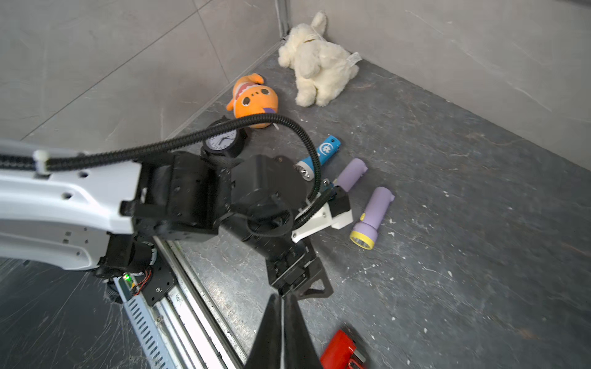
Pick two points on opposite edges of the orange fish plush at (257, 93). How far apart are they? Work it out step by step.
Physical span: about 10.6 cm
Edges: (233, 97), (274, 92)
Span in pixels = sqrt((274 - 233)^2 + (97 - 92)^2) = 41 px
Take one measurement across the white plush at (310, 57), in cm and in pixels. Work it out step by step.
Physical span: about 21.4 cm
Edges: (292, 28), (335, 97)
Span in pixels = sqrt((335 - 292)^2 + (97 - 28)^2) = 81 px
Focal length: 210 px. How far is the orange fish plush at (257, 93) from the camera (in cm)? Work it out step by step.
Depth = focal length * physical span / span in pixels = 210 * 10.6 / 41 = 54.3 cm
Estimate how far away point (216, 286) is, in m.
0.44
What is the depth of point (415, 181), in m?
0.45
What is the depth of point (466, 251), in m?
0.39
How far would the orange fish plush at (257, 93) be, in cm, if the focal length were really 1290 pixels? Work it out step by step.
Depth = focal length * physical span / span in pixels = 1290 * 10.6 / 41 = 333.5 cm
